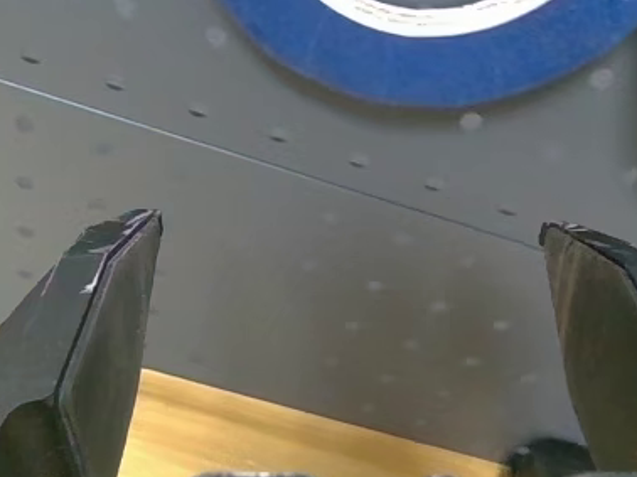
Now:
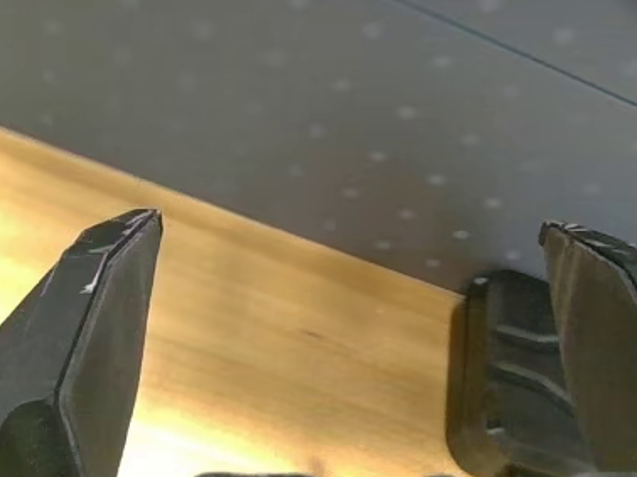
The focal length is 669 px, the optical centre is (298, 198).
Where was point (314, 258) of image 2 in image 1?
[354, 442]
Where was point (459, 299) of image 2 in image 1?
[504, 470]
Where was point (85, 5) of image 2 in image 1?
hidden
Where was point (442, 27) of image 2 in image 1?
[467, 233]
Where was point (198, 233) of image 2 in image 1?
[238, 428]
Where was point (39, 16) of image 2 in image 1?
hidden
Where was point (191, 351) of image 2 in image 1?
out of view
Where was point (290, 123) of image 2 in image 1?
[325, 321]
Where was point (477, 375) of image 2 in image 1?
out of view
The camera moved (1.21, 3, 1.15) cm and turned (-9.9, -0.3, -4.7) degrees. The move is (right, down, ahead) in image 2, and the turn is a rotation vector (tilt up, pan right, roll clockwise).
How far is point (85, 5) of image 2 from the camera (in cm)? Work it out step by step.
Match in image 1: hidden, so can't triangulate
Depth ≈ 21.6 cm
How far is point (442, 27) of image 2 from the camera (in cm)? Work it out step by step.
Match in image 1: (467, 233)
Lens distortion: small
Corrected for the turn = (467, 233) rotated by (9.9, 0.3, 4.7) degrees = (473, 131)
Shift in y = 131 - 27 = 104 px
Pixels from centre = 131 - 198 = -67 px
Depth = (focal length × move down - pixels from centre × move ahead) / shift = (669 × 3 - (-67) × 1.15) / 104 = (2007 - (-77.05)) / 104 = 2084.05 / 104 = 20.0 cm
